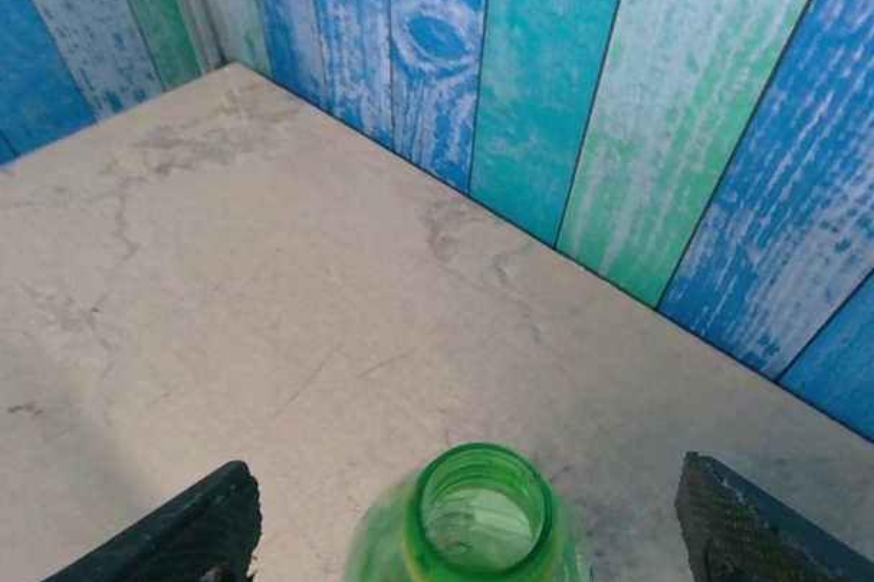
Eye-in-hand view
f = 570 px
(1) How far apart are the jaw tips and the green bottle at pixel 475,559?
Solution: The distance from the fingertips to the green bottle at pixel 475,559 is 19 mm.
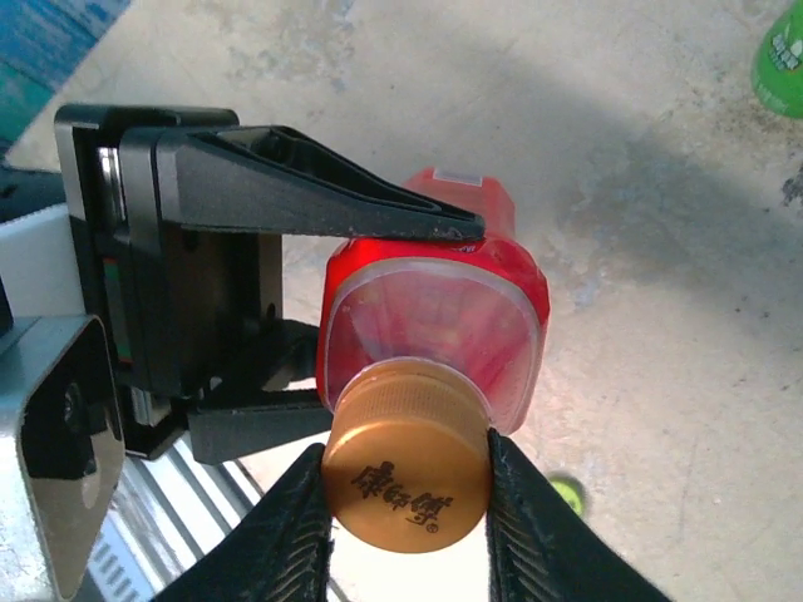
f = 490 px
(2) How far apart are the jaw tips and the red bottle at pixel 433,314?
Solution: The distance from the fingertips to the red bottle at pixel 433,314 is 35 mm.
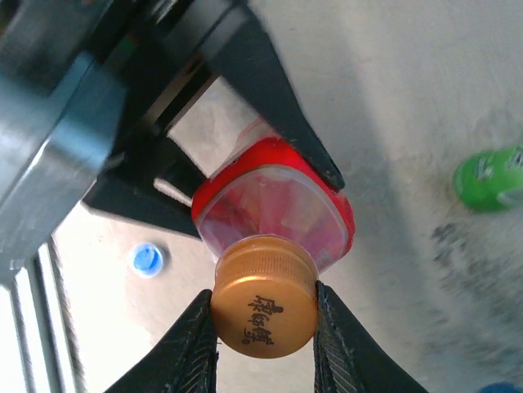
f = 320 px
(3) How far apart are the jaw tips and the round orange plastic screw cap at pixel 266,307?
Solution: The distance from the fingertips to the round orange plastic screw cap at pixel 266,307 is 15 mm.
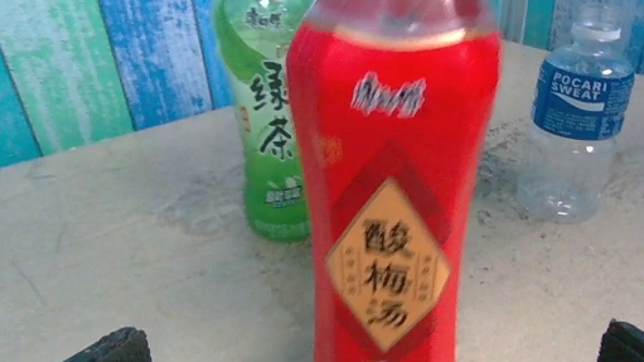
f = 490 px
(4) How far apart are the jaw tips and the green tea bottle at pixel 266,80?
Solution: The distance from the fingertips to the green tea bottle at pixel 266,80 is 237 mm.
